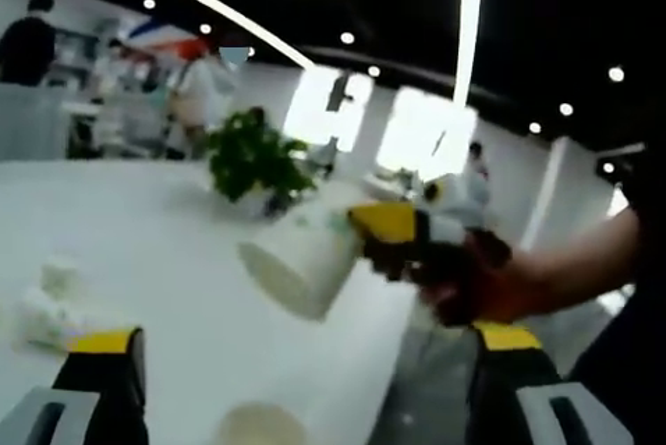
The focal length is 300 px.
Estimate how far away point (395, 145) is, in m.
4.940
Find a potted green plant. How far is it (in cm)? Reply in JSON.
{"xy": [250, 156], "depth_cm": 78.7}
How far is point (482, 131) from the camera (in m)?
4.269
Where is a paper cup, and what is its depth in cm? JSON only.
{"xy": [300, 258], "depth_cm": 16.8}
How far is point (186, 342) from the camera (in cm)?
36.2
